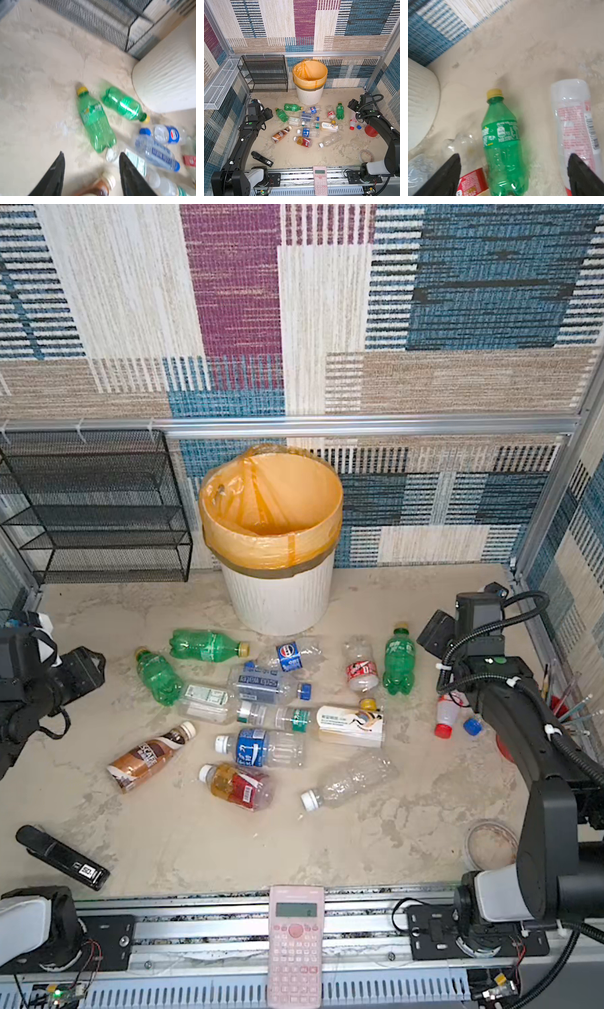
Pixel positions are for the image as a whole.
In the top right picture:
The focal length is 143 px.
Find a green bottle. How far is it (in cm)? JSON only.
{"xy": [504, 149], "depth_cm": 20.9}
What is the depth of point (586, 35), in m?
0.272
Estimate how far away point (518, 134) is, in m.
0.231
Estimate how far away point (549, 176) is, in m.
0.224
